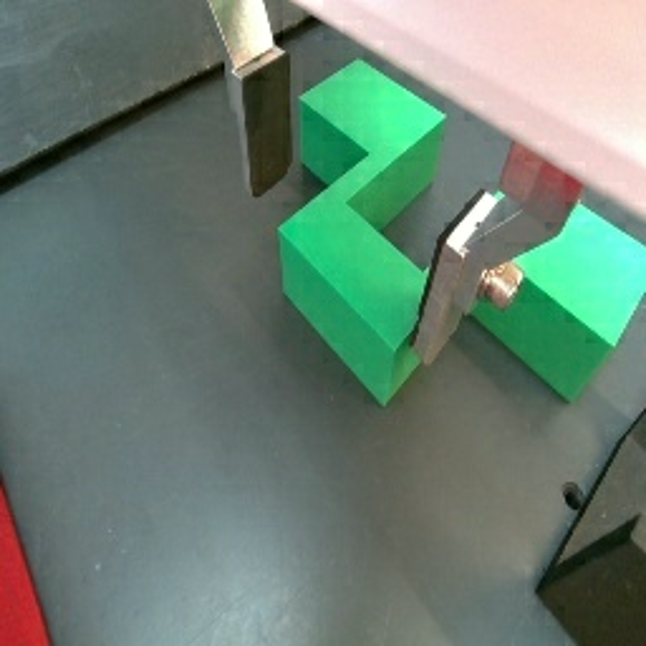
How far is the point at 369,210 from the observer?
0.182 metres

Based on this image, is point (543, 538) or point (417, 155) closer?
point (543, 538)

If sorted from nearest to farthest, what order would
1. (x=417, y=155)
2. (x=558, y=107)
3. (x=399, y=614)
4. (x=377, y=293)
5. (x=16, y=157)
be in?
(x=558, y=107) < (x=399, y=614) < (x=377, y=293) < (x=417, y=155) < (x=16, y=157)

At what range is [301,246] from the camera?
15.3 cm

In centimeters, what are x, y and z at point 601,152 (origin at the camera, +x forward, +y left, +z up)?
(6.0, -4.4, 2.0)

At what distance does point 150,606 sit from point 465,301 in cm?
12.0

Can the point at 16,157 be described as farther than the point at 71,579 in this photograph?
Yes

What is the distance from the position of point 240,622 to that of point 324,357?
78mm

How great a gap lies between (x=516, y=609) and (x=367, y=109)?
16.9cm

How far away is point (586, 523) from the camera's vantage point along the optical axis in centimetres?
12.7

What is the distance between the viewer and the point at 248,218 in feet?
0.671

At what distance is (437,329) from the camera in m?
0.126

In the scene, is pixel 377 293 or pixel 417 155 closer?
pixel 377 293

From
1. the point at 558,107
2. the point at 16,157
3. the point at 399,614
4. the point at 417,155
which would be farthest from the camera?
the point at 16,157

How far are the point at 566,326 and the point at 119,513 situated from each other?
0.166 meters

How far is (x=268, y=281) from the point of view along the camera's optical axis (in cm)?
18.5

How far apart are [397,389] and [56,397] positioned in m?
0.137

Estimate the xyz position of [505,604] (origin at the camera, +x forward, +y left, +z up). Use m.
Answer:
(0.123, -0.060, -0.066)

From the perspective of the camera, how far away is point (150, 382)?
16.1cm

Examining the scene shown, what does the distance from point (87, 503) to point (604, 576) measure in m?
0.157

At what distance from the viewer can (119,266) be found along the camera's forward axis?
7.47 inches

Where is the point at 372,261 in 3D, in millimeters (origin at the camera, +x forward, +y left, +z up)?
(149, -21, 18)

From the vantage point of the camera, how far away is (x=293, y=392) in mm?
158
